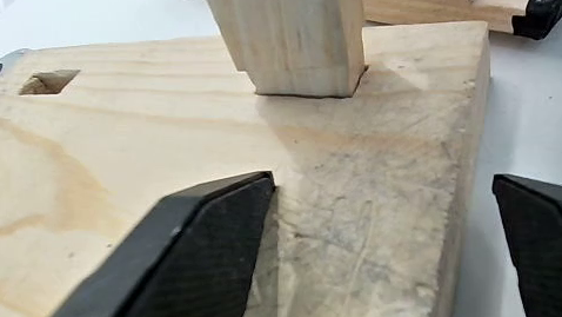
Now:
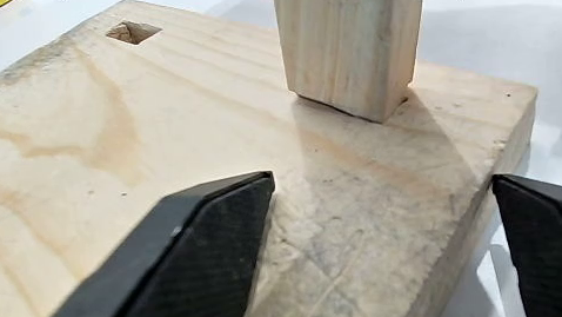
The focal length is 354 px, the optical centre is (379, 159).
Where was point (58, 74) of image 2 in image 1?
out of view
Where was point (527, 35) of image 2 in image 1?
out of view
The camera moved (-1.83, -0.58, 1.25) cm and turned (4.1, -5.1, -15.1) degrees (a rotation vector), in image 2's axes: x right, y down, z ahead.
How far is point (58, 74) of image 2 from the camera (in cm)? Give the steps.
Same point in image 1: out of view, so can't triangulate
Estimated depth ≈ 17.1 cm
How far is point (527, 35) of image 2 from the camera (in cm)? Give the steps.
Same point in image 1: out of view, so can't triangulate
Estimated depth ≈ 17.8 cm
